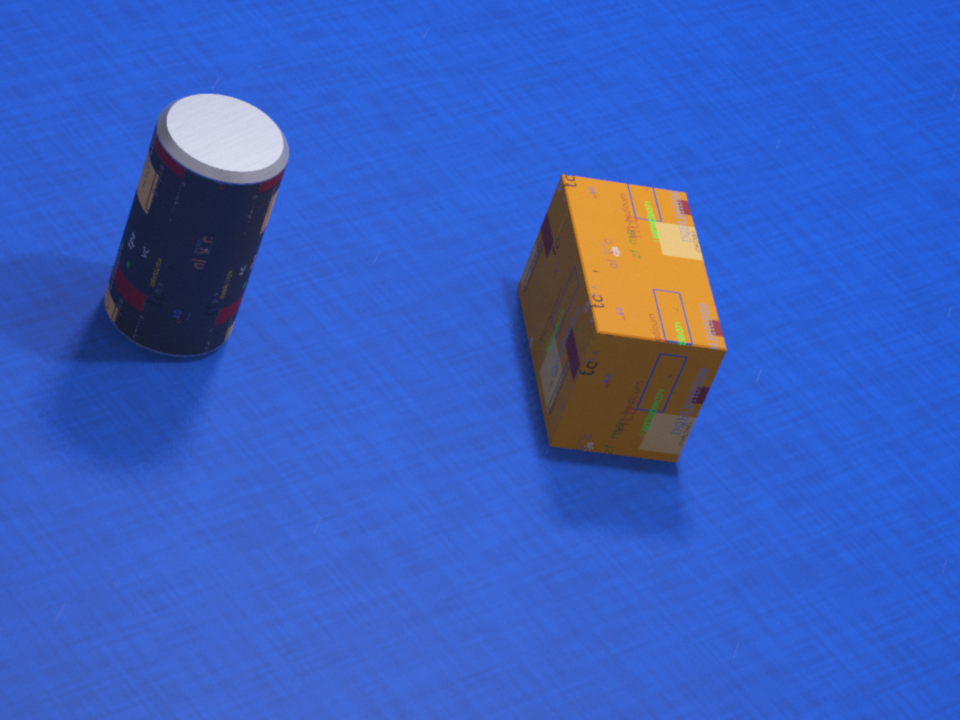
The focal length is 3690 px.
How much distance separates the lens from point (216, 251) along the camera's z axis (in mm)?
1788

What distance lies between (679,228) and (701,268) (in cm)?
3.1

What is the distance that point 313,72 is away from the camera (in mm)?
2047

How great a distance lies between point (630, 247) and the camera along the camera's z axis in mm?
1877

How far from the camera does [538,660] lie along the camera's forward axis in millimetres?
1751

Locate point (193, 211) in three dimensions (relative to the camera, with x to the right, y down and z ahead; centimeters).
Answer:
(-13.8, -7.1, 177.1)

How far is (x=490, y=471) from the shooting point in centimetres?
184.2

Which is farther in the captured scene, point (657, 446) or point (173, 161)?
point (657, 446)

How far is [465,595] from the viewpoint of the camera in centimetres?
177.0

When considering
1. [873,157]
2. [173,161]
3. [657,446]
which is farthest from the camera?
[873,157]

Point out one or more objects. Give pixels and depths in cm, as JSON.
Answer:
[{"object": "can", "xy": [195, 224], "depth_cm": 177.6}]

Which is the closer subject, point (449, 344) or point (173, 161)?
point (173, 161)

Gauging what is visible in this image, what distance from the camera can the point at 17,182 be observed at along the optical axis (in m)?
1.902

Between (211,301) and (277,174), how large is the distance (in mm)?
79

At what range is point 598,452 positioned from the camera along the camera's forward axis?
1.877m

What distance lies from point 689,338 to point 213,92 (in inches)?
13.04

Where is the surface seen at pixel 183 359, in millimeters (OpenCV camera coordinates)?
(-148, 0, 1837)

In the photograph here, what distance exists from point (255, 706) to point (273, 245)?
0.331 metres
